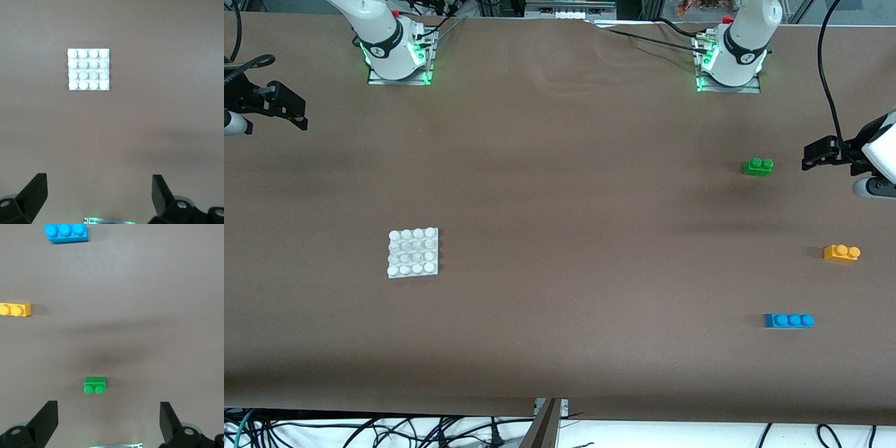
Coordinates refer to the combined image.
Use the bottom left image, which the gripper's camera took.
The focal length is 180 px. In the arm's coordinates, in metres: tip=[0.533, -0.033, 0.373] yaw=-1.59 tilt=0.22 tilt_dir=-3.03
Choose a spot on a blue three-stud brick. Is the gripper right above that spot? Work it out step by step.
Blue three-stud brick: pixel (66, 231)
Where the gripper would land: (113, 320)
Error right in the image ≈ -0.098 m
Error up in the image ≈ 0.221 m
Image right, in the arm's axes = (cos(yaw), sin(yaw)) = (cos(-1.59), sin(-1.59)) = (-0.019, -1.000)
Image up, in the arm's axes = (-sin(yaw), cos(yaw)) = (1.000, -0.019)
Move = error right × image right + error up × image up = -0.098 × (-0.019, -1.000) + 0.221 × (1.000, -0.019) = (0.223, 0.094) m
Goal = tip + move = (0.533, -0.033) + (0.223, 0.094) = (0.756, 0.061) m
Distance to move = √(0.223² + 0.094²) = 0.242 m
Lined up (within 0.02 m)? 0.242 ≥ 0.02, so no
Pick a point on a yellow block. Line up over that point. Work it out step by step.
Yellow block: pixel (15, 309)
Where the gripper would land: (113, 320)
Error right in the image ≈ -0.246 m
Error up in the image ≈ 0.046 m
Image right, in the arm's axes = (cos(yaw), sin(yaw)) = (cos(-1.59), sin(-1.59)) = (-0.019, -1.000)
Image up, in the arm's axes = (-sin(yaw), cos(yaw)) = (1.000, -0.019)
Move = error right × image right + error up × image up = -0.246 × (-0.019, -1.000) + 0.046 × (1.000, -0.019) = (0.051, 0.245) m
Goal = tip + move = (0.533, -0.033) + (0.051, 0.245) = (0.584, 0.212) m
Distance to move = √(0.051² + 0.245²) = 0.250 m
Lined up before moving (within 0.02 m)? 0.250 ≥ 0.02, so no
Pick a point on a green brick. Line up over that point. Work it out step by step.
Green brick: pixel (95, 385)
Where the gripper would land: (113, 320)
Error right in the image ≈ -0.060 m
Error up in the image ≈ -0.191 m
Image right, in the arm's axes = (cos(yaw), sin(yaw)) = (cos(-1.59), sin(-1.59)) = (-0.019, -1.000)
Image up, in the arm's axes = (-sin(yaw), cos(yaw)) = (1.000, -0.019)
Move = error right × image right + error up × image up = -0.060 × (-0.019, -1.000) + (-0.191) × (1.000, -0.019) = (-0.190, 0.064) m
Goal = tip + move = (0.533, -0.033) + (-0.190, 0.064) = (0.343, 0.031) m
Distance to move = √((-0.190)² + 0.064²) = 0.200 m
Lined up before moving (within 0.02 m)? 0.200 ≥ 0.02, so no
